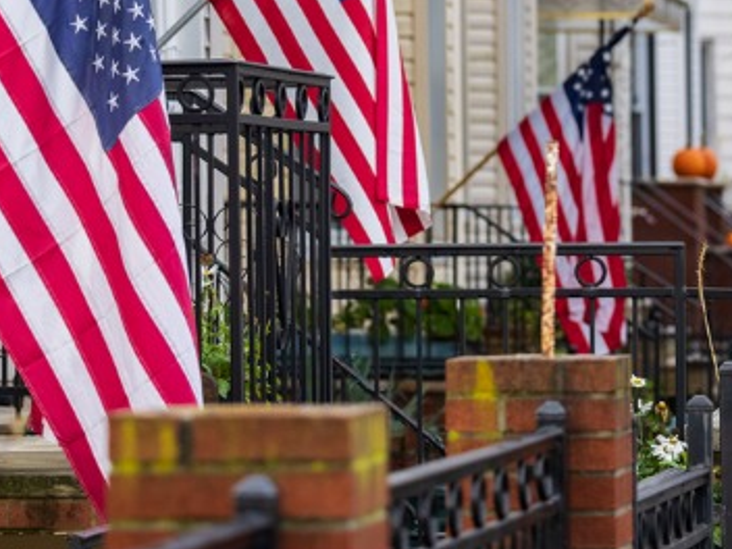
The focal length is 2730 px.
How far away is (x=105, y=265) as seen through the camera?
7.03 metres

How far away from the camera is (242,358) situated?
28.0 feet

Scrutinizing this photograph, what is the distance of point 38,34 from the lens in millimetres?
7064

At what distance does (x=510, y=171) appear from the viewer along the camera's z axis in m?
17.0

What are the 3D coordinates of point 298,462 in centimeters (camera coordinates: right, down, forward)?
(-10, 28, 411)

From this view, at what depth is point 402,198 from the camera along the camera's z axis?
11388 mm

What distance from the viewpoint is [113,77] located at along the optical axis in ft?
23.6

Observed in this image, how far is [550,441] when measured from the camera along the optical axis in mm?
5800

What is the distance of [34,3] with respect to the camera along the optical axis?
7.08 m

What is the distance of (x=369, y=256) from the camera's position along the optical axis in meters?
12.1

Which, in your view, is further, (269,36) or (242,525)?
(269,36)

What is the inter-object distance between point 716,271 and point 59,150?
20.8 m

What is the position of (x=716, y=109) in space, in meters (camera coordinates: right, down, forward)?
(4.82, -2.27, 37.42)

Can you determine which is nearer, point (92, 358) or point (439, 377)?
point (92, 358)

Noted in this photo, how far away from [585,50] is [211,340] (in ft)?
65.6

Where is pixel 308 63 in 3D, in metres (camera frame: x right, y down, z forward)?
(-0.22, -0.83, 10.69)

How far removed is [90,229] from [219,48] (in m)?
6.90

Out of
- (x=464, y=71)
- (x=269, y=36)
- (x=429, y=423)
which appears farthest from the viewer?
(x=464, y=71)

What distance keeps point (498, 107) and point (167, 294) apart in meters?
16.0

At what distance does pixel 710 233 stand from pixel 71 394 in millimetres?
22765

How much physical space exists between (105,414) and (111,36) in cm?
103

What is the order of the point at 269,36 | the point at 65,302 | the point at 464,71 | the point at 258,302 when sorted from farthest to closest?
the point at 464,71 → the point at 269,36 → the point at 258,302 → the point at 65,302
